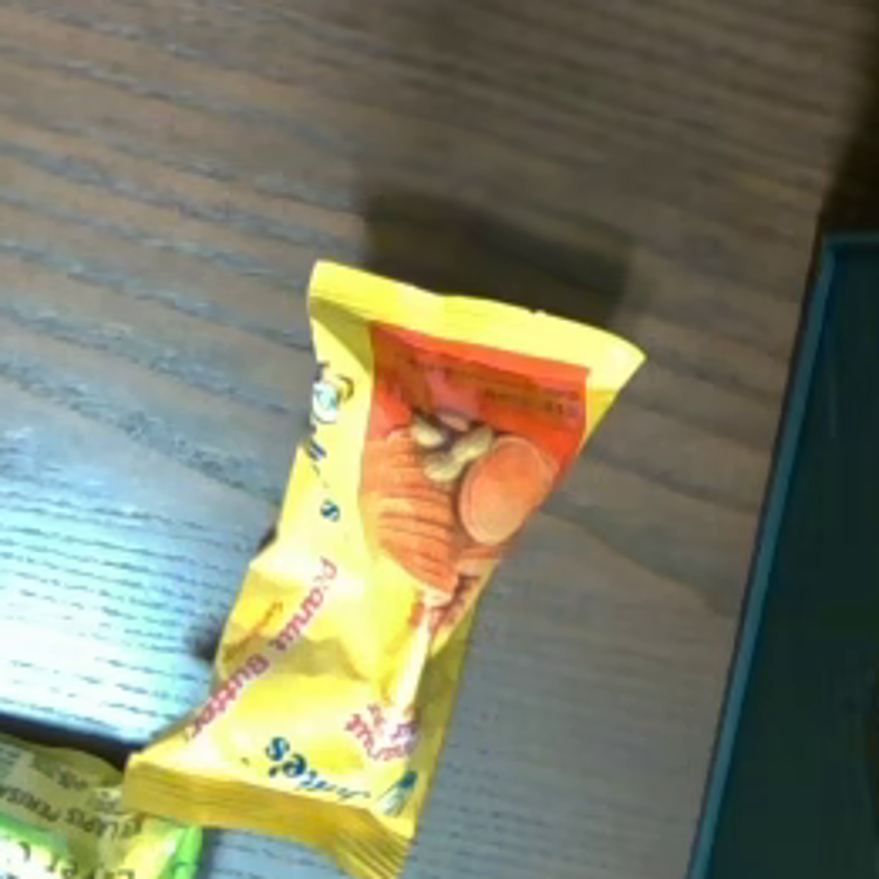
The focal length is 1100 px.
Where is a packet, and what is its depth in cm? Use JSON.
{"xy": [469, 385], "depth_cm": 20.0}
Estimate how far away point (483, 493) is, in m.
0.199
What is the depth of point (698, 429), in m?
0.239
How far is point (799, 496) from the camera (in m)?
0.230
